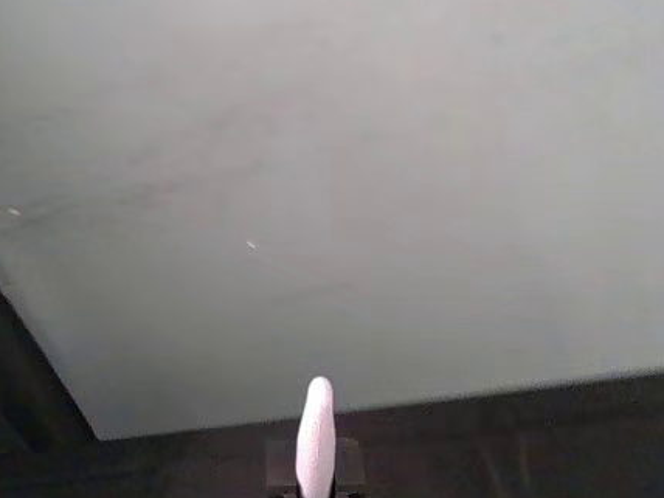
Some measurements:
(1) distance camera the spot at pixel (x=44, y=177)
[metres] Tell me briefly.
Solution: Measured from the camera, the spot at pixel (x=44, y=177) is 0.790 m away.
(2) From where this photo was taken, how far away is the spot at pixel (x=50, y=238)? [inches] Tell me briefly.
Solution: The spot at pixel (x=50, y=238) lies at roughly 32.9 in from the camera.
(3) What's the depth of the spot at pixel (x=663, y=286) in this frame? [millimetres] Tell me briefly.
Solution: The spot at pixel (x=663, y=286) lies at roughly 743 mm from the camera.
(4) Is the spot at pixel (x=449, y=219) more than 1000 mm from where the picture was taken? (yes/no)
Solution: No
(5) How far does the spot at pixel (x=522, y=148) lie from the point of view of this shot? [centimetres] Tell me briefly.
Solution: Along the camera's viewing axis, the spot at pixel (x=522, y=148) is 68.6 cm out.
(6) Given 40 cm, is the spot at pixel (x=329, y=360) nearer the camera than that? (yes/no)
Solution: No
